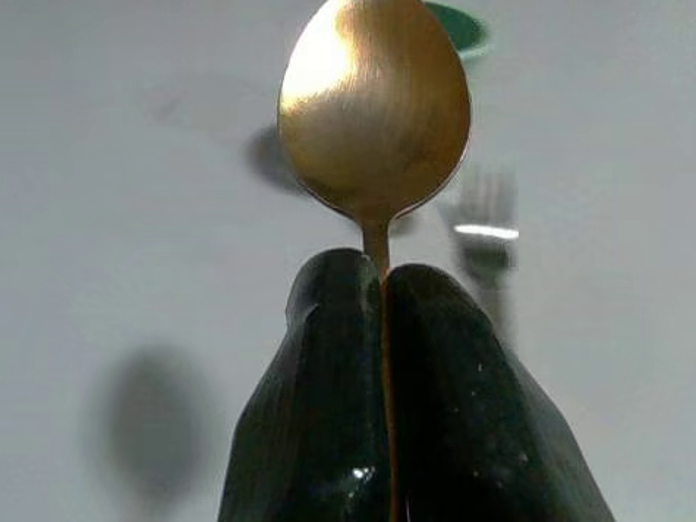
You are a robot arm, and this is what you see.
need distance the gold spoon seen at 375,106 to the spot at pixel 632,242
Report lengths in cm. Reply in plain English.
My estimate is 21.5 centimeters.
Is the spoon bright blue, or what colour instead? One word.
Gold
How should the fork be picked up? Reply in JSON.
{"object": "fork", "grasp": "handle", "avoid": "tines"}
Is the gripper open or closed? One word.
Closed
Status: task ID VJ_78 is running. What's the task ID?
The task ID is VJ_78.
